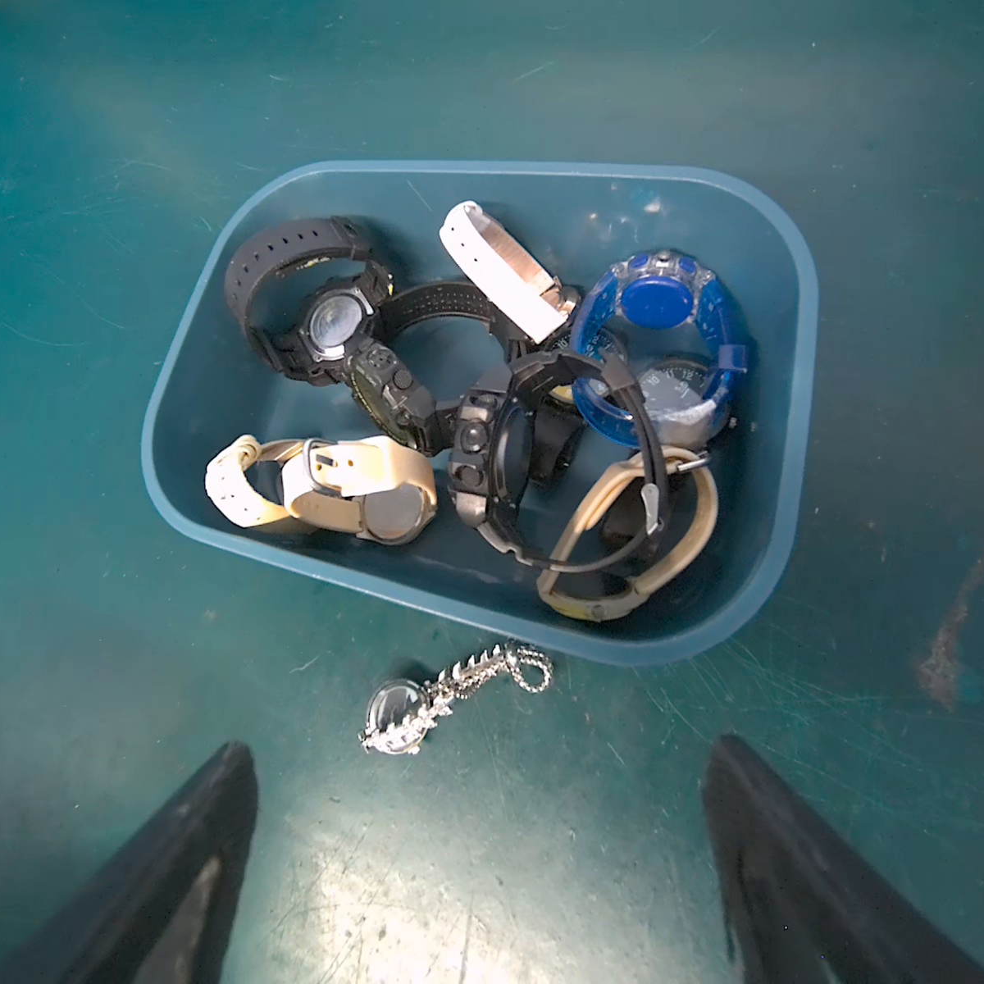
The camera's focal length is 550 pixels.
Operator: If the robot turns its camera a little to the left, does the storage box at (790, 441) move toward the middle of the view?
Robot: No.
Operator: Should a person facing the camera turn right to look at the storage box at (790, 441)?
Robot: No.
